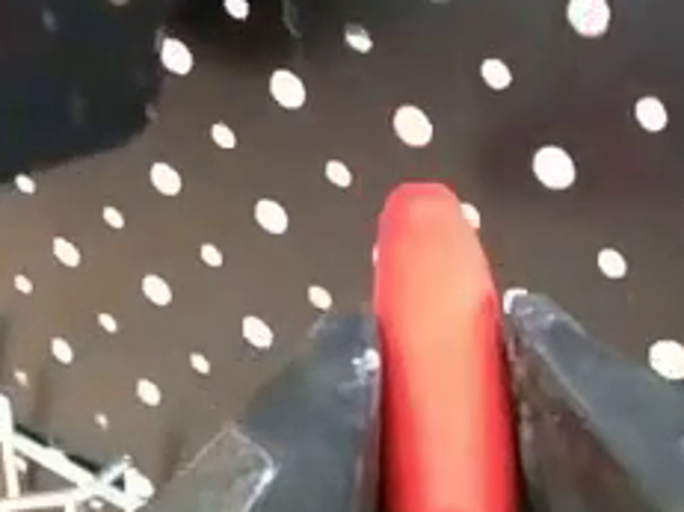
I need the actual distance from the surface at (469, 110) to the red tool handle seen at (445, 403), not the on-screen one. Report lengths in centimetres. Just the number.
7.7

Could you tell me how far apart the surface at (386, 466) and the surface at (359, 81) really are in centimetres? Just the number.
9.0

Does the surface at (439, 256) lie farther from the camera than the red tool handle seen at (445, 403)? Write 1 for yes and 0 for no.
1

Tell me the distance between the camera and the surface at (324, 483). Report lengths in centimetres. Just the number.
6.7

